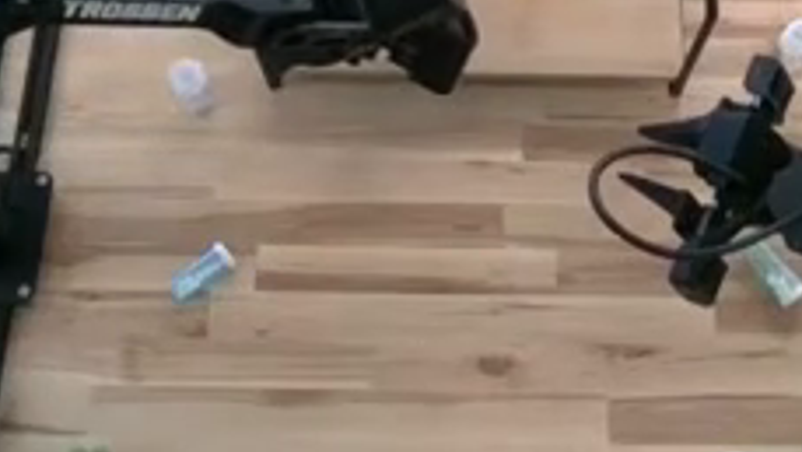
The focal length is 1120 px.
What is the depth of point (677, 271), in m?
0.77
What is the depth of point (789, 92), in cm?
82.3
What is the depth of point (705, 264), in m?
0.76
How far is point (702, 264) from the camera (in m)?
0.76
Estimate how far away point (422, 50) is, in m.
0.94
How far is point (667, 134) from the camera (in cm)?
84.0
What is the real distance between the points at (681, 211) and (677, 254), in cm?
3.1
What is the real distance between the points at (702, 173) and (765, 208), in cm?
5.4
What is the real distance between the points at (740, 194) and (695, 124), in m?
0.11
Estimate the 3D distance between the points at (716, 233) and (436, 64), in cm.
27.9
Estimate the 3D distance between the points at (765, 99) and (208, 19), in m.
0.40
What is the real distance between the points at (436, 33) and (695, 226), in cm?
27.7
